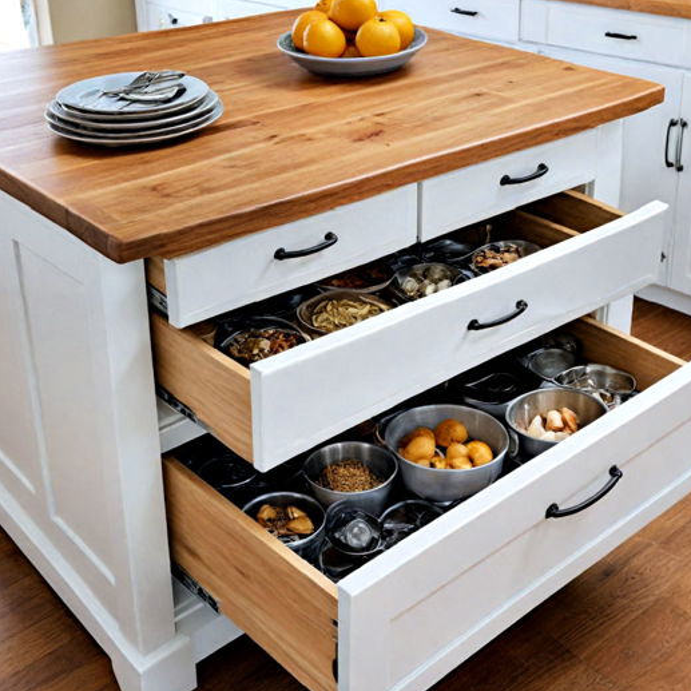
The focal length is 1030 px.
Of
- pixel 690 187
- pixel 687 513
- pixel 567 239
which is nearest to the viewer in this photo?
pixel 567 239

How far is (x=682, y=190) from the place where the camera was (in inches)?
110

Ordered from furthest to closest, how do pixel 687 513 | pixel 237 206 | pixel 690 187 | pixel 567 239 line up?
pixel 690 187
pixel 687 513
pixel 567 239
pixel 237 206

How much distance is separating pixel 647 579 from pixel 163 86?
1.24 m

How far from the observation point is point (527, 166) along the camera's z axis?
170cm

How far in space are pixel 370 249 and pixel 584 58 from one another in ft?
5.37

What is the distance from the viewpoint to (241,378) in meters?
1.28

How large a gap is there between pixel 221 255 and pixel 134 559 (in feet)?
1.63

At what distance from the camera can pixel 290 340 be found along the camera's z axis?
1521 millimetres

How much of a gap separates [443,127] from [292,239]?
0.36 metres

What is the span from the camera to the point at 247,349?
150 centimetres

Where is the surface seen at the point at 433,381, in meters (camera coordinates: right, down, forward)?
(0.13, 0.05, 1.50)

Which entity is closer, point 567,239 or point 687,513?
point 567,239

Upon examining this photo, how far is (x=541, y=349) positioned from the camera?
1.89 metres

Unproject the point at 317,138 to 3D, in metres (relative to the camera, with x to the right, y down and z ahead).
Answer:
(-0.04, -0.31, 1.56)

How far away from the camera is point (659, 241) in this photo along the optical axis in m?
1.77

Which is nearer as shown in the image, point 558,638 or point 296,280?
point 296,280

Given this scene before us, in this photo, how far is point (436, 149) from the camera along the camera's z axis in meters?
1.52

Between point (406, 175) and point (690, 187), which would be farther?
point (690, 187)

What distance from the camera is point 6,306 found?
5.52 feet

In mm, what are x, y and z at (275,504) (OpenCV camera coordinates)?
(-105, 240, 1587)

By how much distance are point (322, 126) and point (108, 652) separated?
0.93m

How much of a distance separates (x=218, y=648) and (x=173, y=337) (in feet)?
2.11
